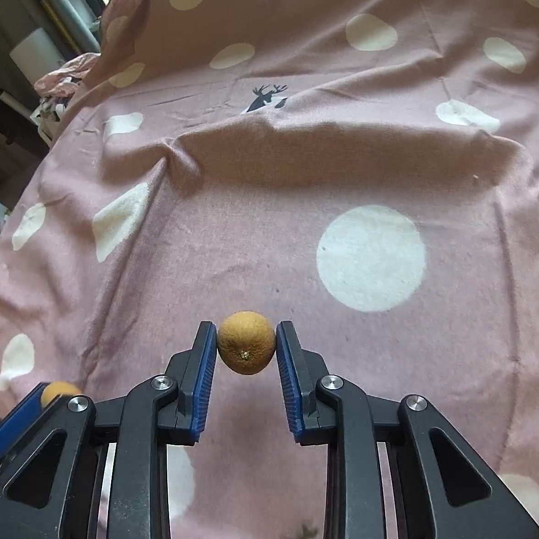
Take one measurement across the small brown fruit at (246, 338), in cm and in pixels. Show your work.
Actual size ≈ 2.8 cm
Edge pixels: (246, 311), (246, 374)
Size in the image = 374 − 311 = 63 px
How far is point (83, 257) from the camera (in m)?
0.217
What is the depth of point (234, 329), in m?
0.116
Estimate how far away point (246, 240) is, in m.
0.189
